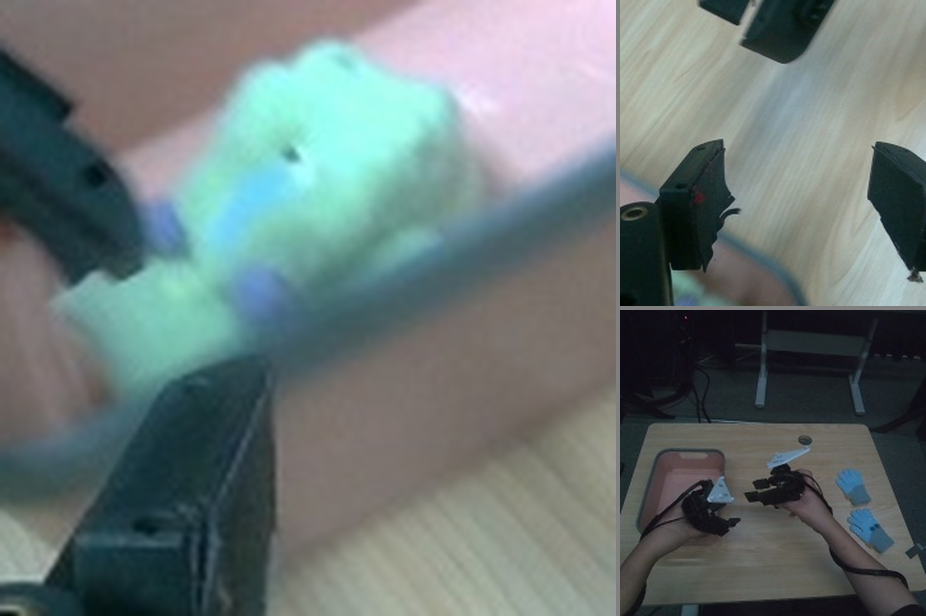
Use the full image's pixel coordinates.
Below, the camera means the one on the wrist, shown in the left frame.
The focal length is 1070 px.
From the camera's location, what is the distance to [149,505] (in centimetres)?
7.7

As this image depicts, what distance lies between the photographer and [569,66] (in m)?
0.35

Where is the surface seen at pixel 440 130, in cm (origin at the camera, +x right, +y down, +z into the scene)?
(3.4, -4.4, 27.1)

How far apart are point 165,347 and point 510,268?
9.7 cm

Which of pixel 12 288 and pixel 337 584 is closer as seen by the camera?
pixel 337 584

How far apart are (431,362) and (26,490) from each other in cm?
8.5

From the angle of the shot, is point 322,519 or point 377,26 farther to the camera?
point 377,26

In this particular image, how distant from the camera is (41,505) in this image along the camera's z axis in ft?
0.67

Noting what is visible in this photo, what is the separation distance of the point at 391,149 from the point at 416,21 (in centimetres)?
12.8

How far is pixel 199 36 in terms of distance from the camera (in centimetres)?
36.1

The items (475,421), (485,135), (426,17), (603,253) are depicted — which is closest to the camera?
(603,253)

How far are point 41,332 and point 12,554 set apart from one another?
7.4 cm

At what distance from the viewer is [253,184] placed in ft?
0.93

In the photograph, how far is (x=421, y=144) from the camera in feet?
0.88

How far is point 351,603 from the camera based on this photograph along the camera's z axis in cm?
25.3

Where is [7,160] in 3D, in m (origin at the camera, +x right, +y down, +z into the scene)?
(-0.036, -0.017, 0.133)

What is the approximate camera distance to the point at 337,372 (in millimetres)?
215
